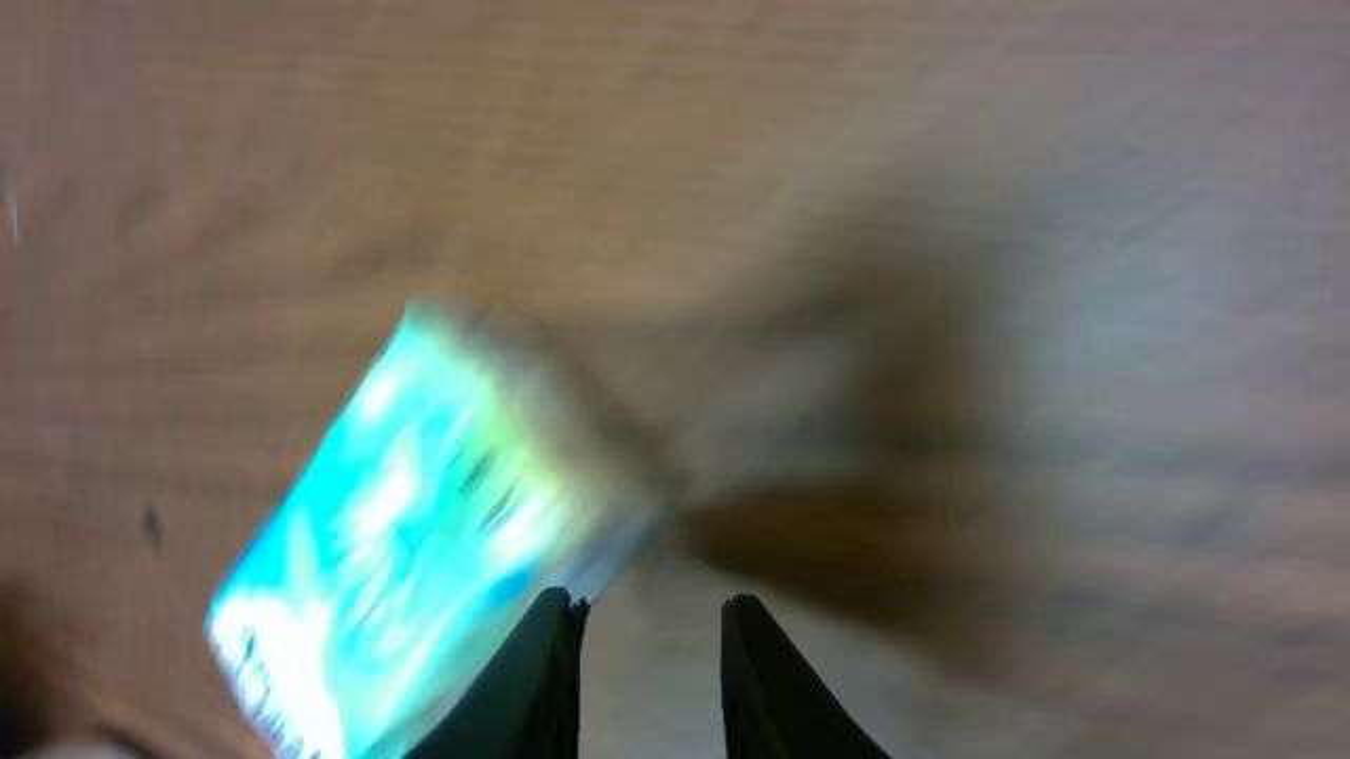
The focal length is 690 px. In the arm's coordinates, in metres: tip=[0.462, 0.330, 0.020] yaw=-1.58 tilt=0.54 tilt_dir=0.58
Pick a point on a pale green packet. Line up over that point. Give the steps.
Pale green packet: pixel (471, 502)
Where the gripper would land: (710, 582)
Offset right in the image ≈ -0.043 m
Offset up in the image ≈ 0.012 m
Image right, in the arm's axes = (cos(yaw), sin(yaw)) = (cos(-1.58), sin(-1.58)) = (-0.009, -1.000)
Image up, in the arm's axes = (-sin(yaw), cos(yaw)) = (1.000, -0.009)
Move = offset right × image right + offset up × image up = -0.043 × (-0.009, -1.000) + 0.012 × (1.000, -0.009) = (0.012, 0.043) m
New position = tip + move = (0.462, 0.330) + (0.012, 0.043) = (0.474, 0.373) m
Distance to move = √(0.012² + 0.043²) = 0.045 m
Lined up to begin with (within 0.02 m)? 0.045 ≥ 0.02, so no
